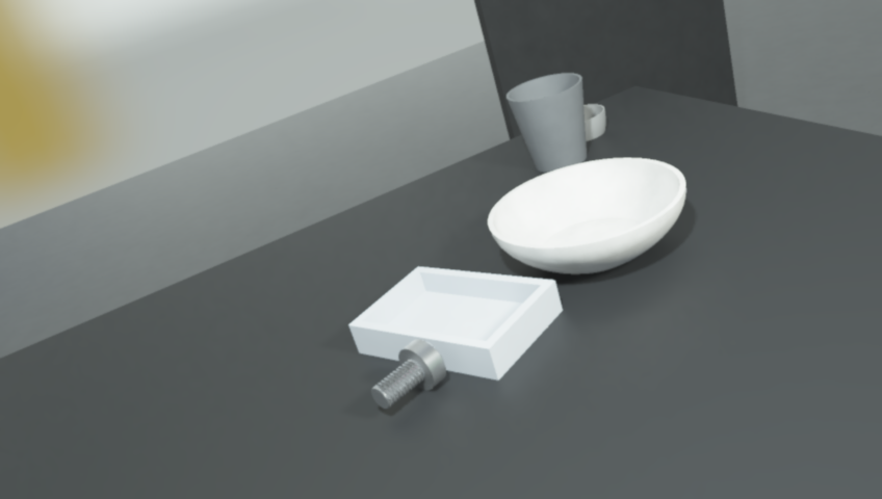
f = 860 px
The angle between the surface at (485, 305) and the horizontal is 0 degrees.
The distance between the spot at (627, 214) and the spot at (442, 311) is 21 centimeters.
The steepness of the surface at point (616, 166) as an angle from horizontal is 79 degrees.
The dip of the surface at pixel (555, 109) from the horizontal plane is 82 degrees.
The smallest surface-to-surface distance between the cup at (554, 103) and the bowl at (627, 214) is 12 centimeters.
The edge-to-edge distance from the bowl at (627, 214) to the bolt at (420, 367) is 13 centimeters.
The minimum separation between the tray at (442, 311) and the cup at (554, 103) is 26 centimeters.
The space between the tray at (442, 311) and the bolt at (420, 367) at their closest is 1 centimeter.
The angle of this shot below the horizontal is 24 degrees.
